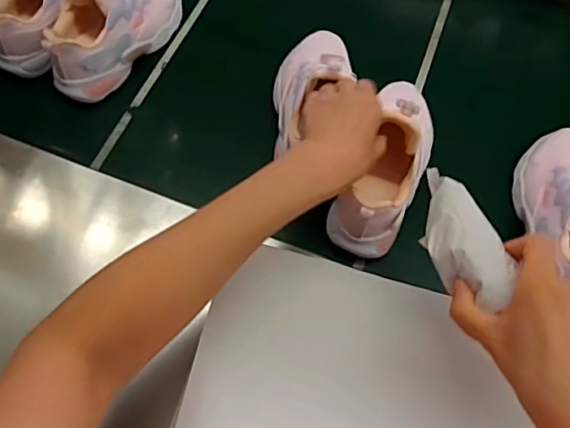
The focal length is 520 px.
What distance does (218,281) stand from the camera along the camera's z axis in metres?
0.389

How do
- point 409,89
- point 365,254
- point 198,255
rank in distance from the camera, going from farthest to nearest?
point 409,89 > point 365,254 > point 198,255

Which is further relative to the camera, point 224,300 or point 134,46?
point 134,46

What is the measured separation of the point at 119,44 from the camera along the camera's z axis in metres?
0.599

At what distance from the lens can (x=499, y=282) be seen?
1.195ft

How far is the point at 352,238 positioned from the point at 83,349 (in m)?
0.289

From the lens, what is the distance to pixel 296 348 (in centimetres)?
44.0

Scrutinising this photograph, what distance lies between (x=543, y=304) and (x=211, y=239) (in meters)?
0.222

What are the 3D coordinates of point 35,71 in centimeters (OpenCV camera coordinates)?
(-30.9, -17.7, 62.8)

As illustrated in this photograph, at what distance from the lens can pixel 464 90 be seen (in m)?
0.830

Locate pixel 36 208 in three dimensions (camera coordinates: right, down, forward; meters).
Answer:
(-0.420, -0.010, 0.870)

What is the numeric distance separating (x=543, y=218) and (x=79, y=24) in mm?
567

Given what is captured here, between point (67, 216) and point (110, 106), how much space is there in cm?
41.3

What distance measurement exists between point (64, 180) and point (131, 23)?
0.400 meters

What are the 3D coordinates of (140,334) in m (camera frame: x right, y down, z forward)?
(-0.095, 0.078, 0.345)

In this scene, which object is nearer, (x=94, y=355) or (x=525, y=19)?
(x=94, y=355)

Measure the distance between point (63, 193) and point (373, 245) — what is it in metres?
0.619

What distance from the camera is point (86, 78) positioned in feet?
1.945

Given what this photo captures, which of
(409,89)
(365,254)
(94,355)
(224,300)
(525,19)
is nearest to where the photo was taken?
(94,355)

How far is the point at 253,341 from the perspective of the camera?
43.4 cm

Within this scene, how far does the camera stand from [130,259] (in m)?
0.363

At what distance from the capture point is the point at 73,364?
31.9cm
